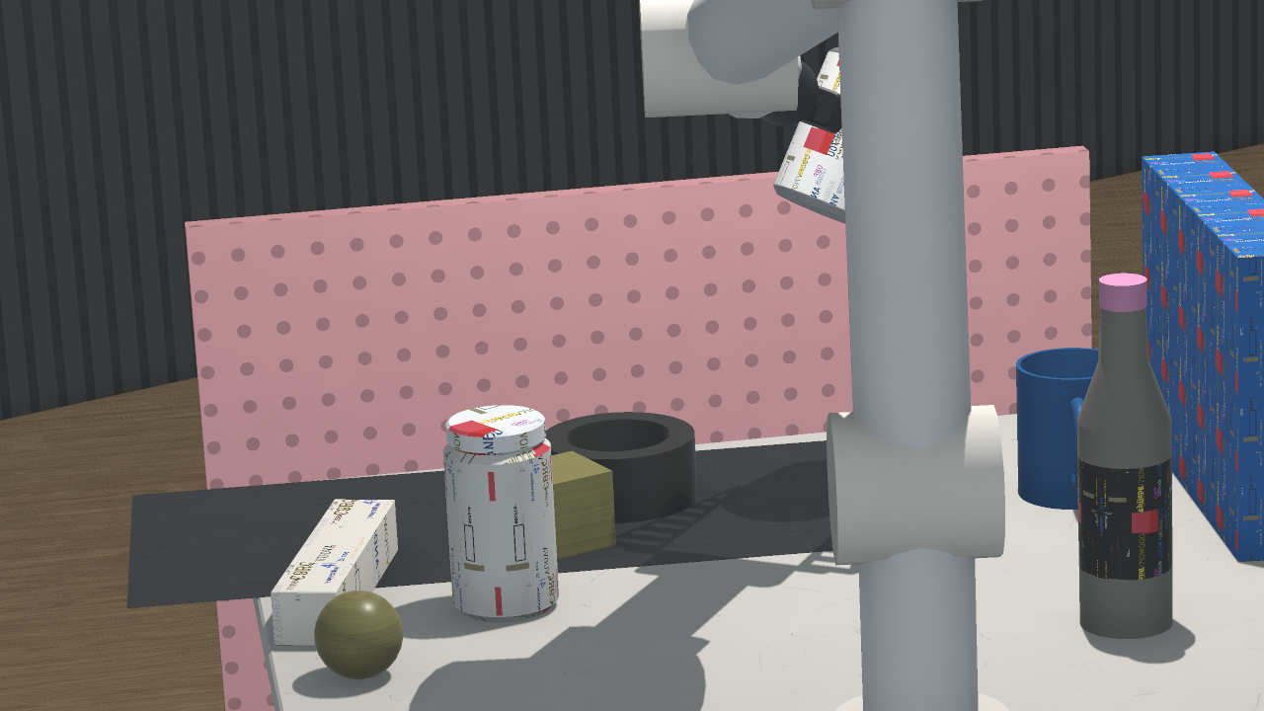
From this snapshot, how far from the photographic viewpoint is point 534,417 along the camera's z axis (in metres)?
2.501

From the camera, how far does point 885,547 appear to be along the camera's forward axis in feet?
7.065

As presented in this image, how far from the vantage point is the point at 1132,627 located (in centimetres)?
242.6

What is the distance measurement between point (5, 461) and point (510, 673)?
3.406m

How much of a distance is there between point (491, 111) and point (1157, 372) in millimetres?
3604

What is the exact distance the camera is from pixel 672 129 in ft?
21.338

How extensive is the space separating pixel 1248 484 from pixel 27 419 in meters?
3.641

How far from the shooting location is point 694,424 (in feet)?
10.549

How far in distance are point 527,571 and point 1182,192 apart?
55.0 centimetres

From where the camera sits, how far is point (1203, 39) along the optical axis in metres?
7.128

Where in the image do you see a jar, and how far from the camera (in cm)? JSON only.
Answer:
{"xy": [501, 513], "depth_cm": 248.3}

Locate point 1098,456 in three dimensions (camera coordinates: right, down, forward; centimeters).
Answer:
(29.6, 6.4, 240.1)

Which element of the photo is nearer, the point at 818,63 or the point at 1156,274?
the point at 1156,274

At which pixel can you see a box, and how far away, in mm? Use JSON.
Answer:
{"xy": [334, 565], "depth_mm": 2520}

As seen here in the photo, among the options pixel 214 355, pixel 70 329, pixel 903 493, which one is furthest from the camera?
pixel 70 329

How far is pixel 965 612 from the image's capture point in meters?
2.180

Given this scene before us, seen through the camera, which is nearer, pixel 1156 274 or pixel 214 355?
pixel 1156 274

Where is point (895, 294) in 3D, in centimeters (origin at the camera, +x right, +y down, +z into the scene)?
(14.8, -3.4, 212.9)

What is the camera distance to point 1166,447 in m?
2.405
